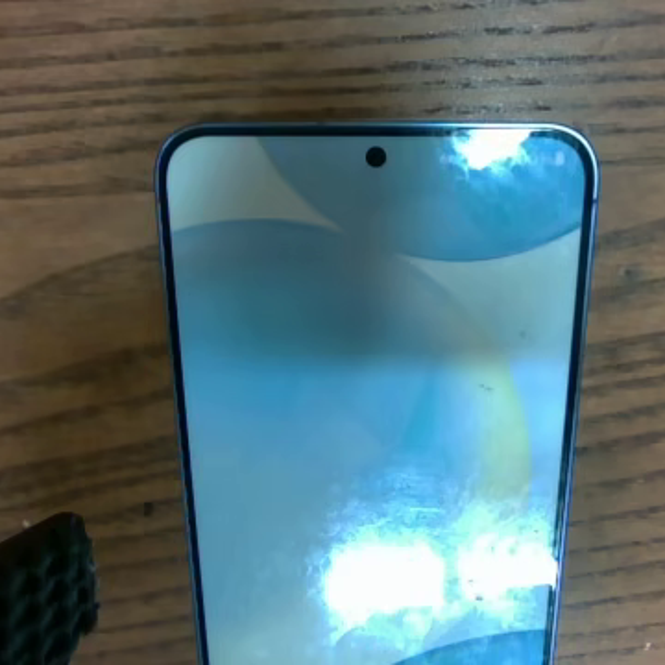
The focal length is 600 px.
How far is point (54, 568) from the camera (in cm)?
8.2
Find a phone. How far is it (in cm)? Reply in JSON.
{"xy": [377, 246], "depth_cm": 10.4}
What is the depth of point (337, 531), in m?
0.12
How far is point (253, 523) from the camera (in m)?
0.12
